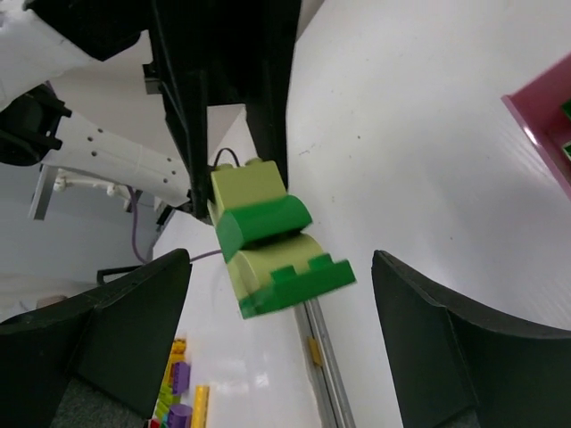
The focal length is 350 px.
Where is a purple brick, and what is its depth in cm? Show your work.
Position in the image: (181, 379)
Opposite edges: (179, 394), (182, 362)
Size in the image = sqrt((182 - 179)**2 + (394 - 362)**2) = 32 px
Physical size ~ 6.2 cm
Depth = focal length * physical size / size in the image = 350 * 6.2 / 32 = 67.8 cm
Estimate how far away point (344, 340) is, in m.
0.417
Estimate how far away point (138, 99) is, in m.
0.754
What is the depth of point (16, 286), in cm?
217.7
